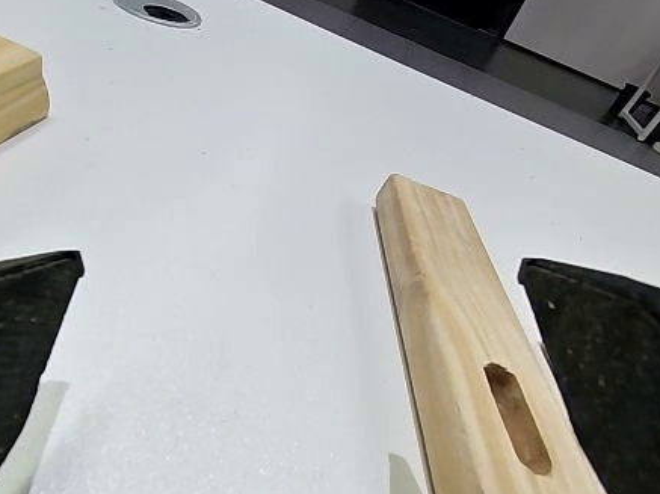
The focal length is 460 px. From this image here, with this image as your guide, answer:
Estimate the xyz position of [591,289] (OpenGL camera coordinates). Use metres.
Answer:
(0.044, -0.007, -0.080)

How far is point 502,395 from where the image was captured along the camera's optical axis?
0.135m

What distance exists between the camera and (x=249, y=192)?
0.191 meters

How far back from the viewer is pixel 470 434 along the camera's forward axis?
0.115 meters

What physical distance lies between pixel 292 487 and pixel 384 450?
28 millimetres

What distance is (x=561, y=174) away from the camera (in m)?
0.348

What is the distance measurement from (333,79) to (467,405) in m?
0.263

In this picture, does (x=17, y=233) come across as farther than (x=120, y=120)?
No

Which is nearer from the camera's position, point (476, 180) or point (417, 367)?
point (417, 367)

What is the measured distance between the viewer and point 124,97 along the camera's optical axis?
20.8 centimetres

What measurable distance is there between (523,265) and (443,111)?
0.945 feet

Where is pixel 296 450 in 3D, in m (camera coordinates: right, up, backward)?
(-0.009, -0.051, -0.117)

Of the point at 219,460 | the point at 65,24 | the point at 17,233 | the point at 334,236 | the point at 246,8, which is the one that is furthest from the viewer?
the point at 246,8

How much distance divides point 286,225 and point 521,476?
0.113 metres

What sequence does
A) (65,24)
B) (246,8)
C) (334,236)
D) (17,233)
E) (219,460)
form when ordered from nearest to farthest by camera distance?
(219,460), (17,233), (334,236), (65,24), (246,8)

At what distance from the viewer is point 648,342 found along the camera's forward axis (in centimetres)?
6.6

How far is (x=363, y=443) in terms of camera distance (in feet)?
0.409

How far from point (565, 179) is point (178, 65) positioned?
279 mm

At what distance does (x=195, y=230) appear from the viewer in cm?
16.2

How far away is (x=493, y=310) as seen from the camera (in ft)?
0.507

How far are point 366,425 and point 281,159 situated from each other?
13.4cm

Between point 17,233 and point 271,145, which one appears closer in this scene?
point 17,233

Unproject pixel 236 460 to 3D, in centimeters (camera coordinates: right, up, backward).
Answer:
(-2.2, -5.1, -10.9)
